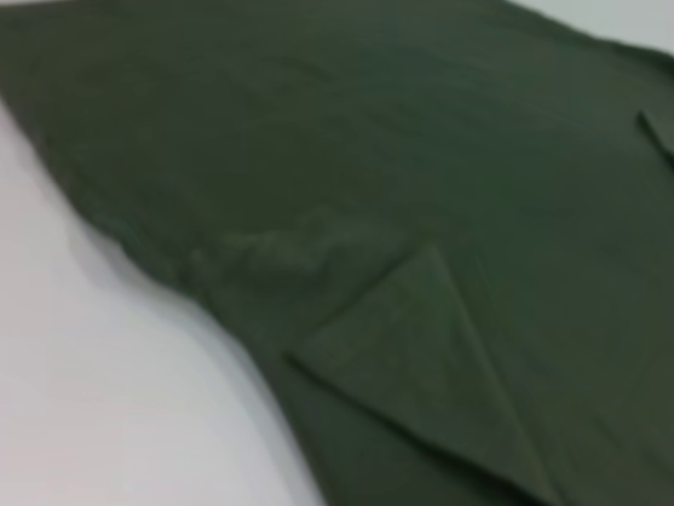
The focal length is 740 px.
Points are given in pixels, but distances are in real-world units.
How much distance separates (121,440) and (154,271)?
9.7 centimetres

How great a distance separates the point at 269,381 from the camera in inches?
11.59

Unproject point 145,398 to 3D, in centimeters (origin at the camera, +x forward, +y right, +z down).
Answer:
(28.4, -7.3, 5.6)

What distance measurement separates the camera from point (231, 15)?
0.650 m

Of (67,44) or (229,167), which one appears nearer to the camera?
(229,167)

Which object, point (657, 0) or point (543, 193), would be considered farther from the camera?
point (657, 0)

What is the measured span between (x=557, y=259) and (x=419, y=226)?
73 millimetres

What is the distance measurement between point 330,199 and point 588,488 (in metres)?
0.207

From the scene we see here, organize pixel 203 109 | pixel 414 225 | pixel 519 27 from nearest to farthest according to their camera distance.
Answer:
pixel 414 225 → pixel 203 109 → pixel 519 27

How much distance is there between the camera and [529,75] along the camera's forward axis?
59.2 centimetres

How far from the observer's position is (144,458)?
0.262 m

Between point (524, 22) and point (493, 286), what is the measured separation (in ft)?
1.424

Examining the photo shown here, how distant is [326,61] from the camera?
0.580 m

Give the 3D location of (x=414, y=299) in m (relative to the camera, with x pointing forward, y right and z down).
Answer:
(0.342, 0.036, 0.022)

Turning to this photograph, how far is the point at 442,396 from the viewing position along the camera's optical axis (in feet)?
0.961

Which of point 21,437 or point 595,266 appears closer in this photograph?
point 21,437

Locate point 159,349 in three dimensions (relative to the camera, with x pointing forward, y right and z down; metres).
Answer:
(0.306, -0.073, 0.040)

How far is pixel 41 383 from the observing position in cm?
28.6

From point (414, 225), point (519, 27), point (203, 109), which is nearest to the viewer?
point (414, 225)

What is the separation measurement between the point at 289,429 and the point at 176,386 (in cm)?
4.9

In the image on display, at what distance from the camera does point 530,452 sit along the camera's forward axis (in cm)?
27.4

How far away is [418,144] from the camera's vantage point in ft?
1.560

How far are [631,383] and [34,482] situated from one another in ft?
0.766
